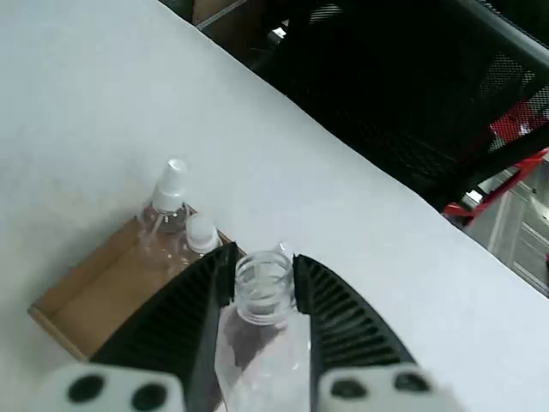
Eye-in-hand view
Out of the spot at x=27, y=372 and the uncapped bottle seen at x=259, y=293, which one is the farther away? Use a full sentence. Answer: Comparing how far the spot at x=27, y=372 and the uncapped bottle seen at x=259, y=293 are from the camera, the farther is the spot at x=27, y=372.
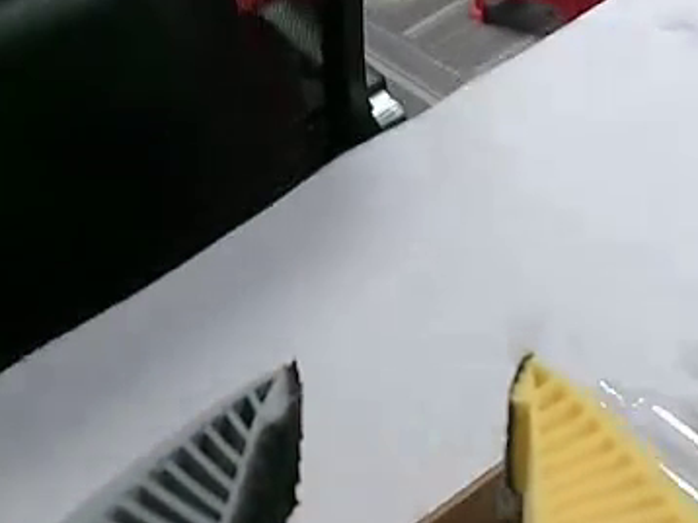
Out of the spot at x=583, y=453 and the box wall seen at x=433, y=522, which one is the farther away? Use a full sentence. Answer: Comparing how far the spot at x=583, y=453 and the box wall seen at x=433, y=522 are from the camera, the farther is the box wall seen at x=433, y=522.
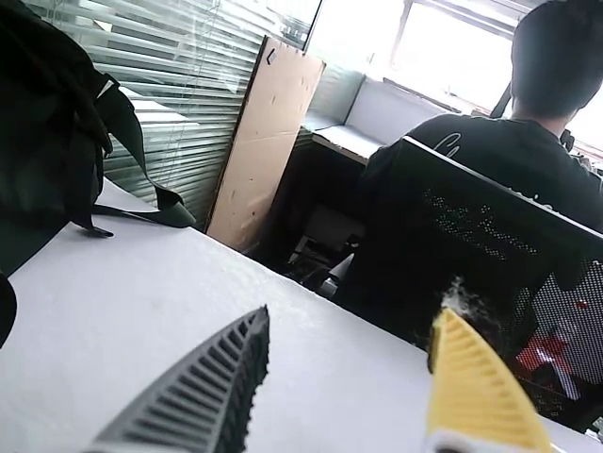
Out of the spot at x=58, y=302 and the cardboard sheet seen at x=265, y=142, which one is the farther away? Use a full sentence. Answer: Comparing how far the spot at x=58, y=302 and the cardboard sheet seen at x=265, y=142 are from the camera, the farther is the cardboard sheet seen at x=265, y=142.
